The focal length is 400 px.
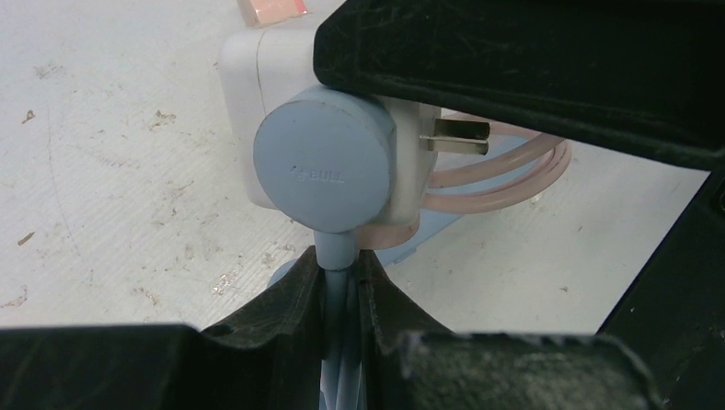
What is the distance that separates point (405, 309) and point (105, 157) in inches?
11.42

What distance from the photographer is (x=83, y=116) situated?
0.29 m

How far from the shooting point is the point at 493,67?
3.10 inches

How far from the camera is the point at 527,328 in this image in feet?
0.96

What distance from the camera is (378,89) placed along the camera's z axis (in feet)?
0.29

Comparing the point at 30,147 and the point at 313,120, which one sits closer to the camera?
the point at 313,120

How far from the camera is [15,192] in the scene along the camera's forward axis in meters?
0.28

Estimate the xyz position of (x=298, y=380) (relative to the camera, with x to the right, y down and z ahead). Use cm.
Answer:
(-1.3, 3.6, 8.0)

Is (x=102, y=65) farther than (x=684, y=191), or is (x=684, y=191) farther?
(x=684, y=191)

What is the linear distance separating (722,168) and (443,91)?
0.05 m

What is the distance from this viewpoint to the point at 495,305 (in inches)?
11.62

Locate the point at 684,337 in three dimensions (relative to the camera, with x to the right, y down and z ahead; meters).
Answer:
(0.245, 0.101, 0.302)

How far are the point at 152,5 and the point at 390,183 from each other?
33.3cm

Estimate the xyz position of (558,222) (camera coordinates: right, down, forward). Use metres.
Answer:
(0.154, 0.014, 0.315)

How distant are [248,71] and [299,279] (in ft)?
0.19

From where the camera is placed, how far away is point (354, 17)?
0.08 m

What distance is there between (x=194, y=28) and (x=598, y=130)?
334 millimetres

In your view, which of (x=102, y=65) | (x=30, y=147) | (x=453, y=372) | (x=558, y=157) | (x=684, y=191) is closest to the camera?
(x=453, y=372)

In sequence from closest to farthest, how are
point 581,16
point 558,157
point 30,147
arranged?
point 581,16 → point 558,157 → point 30,147

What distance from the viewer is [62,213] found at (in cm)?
27.7

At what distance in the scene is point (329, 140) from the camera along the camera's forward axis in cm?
8.9

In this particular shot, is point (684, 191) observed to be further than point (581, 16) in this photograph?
Yes

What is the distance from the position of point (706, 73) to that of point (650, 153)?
0.01 meters
